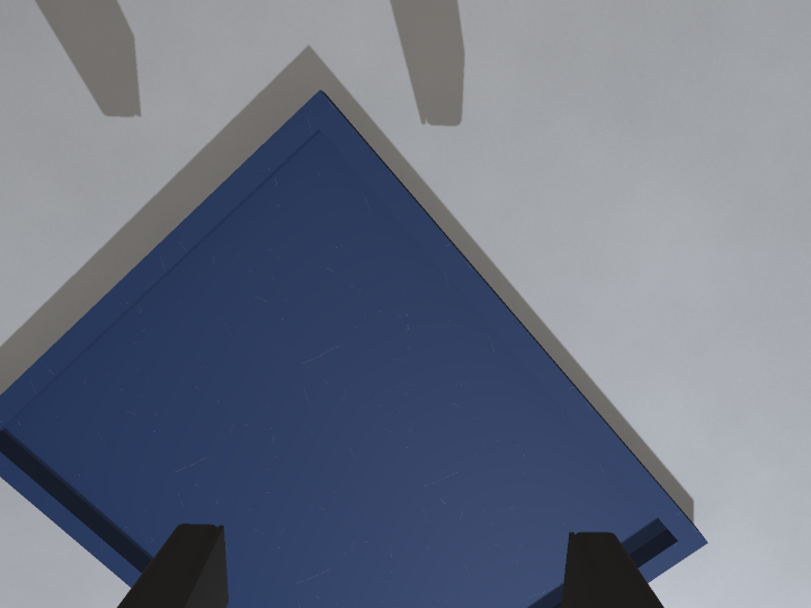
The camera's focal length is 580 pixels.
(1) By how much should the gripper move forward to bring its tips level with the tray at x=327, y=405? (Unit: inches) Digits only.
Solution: 3.1
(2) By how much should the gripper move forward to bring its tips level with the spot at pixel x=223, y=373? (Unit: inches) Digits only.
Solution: 3.1
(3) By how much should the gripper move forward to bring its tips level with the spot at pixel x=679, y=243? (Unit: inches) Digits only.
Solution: 3.2
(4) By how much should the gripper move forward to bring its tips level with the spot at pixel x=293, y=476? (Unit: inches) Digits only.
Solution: 3.1
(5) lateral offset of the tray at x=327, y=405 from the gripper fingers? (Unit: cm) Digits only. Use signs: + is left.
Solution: 2.4
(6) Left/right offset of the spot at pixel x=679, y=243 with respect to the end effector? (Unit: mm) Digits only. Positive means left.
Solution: -89
